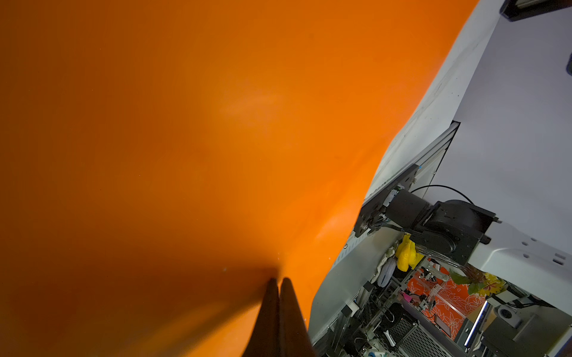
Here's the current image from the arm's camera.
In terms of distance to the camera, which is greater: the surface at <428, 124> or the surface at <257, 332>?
surface at <428, 124>
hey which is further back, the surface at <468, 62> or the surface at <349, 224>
surface at <468, 62>
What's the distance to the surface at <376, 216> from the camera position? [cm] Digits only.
38.8
